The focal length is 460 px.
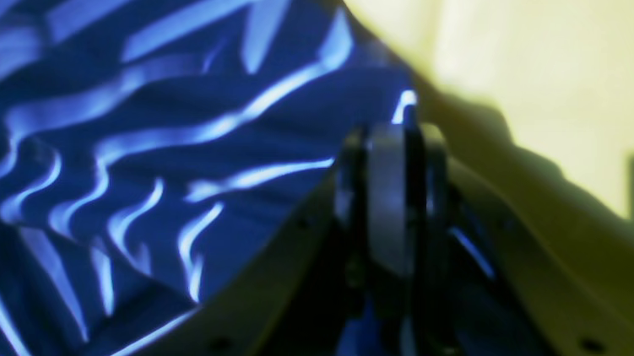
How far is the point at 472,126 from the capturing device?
17.1 cm

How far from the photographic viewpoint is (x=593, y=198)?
0.15 m

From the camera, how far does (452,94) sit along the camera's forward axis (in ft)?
0.57

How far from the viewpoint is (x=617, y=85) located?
0.15 metres

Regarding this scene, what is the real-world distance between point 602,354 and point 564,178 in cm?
12.4

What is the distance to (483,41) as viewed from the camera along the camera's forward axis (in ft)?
0.56

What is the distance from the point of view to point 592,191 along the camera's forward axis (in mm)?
155

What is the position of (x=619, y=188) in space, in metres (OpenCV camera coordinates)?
(0.110, 0.004, 0.152)

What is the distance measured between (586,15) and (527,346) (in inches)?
5.82

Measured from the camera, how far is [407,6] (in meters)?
0.18

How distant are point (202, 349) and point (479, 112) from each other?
0.14m

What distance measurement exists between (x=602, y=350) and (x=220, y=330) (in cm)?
4.8

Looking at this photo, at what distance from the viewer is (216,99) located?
0.19m

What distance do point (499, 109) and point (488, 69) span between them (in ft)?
0.05

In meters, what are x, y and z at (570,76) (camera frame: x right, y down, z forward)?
(0.095, -0.038, 0.159)

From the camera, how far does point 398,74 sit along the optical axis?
0.17 m

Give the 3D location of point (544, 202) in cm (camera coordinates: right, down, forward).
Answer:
(8.5, 0.9, 16.1)
